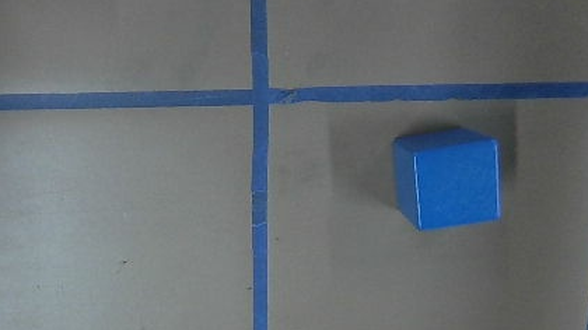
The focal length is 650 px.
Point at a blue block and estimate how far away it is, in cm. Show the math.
Pixel: (444, 169)
Edge pixels: (397, 183), (497, 173)
Size in pixels = sqrt((497 - 397)**2 + (183 - 173)**2) = 100 px
True size ~ 6.0 cm
Depth = focal length * true size / size in pixels = 650 * 6.0 / 100 = 39.0 cm
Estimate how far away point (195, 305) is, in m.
0.46
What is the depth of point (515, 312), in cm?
46.0
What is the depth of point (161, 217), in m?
0.44
